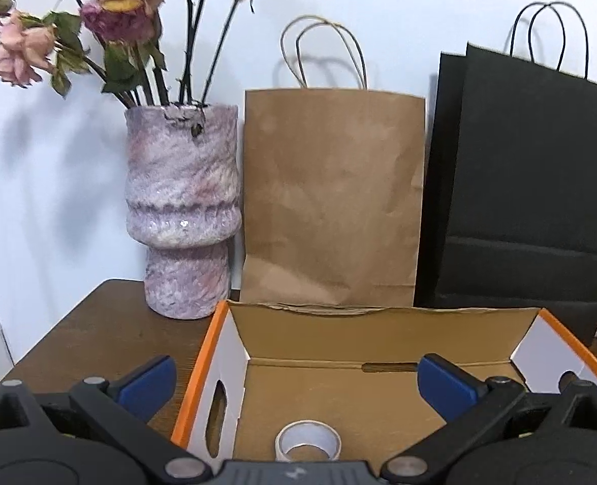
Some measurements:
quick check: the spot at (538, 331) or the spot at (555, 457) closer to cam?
the spot at (555, 457)
